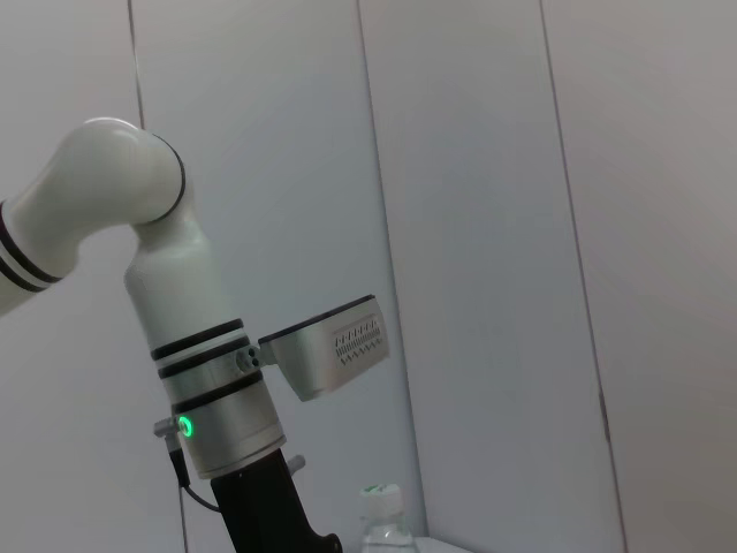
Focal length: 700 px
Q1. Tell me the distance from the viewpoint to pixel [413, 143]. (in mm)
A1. Somewhere near 1000mm.

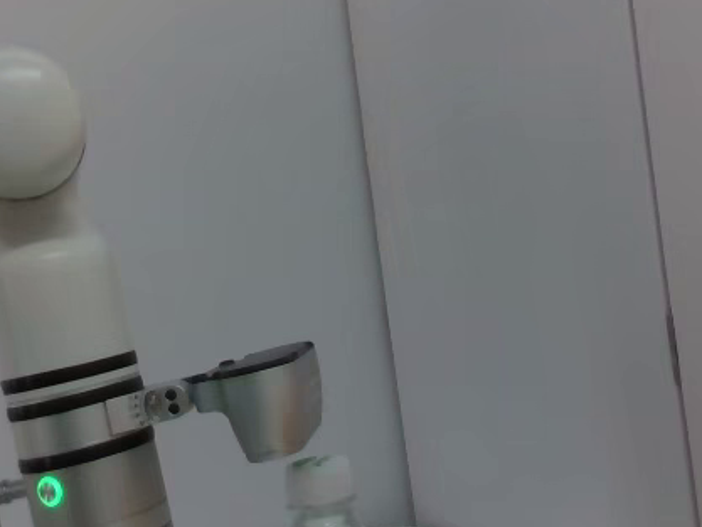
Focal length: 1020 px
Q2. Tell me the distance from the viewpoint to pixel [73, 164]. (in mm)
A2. Somewhere near 423mm.

